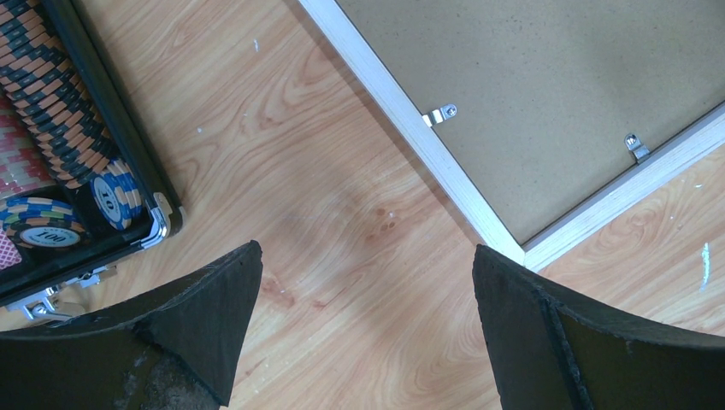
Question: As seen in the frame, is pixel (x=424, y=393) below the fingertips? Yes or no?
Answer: Yes.

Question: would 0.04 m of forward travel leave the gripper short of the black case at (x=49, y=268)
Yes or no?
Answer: No.

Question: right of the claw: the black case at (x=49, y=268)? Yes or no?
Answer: No.

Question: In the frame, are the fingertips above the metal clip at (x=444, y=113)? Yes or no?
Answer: No.

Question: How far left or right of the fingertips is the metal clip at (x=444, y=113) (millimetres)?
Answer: Right 47 mm.

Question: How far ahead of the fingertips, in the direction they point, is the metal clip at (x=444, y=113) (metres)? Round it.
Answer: 0.11 m.

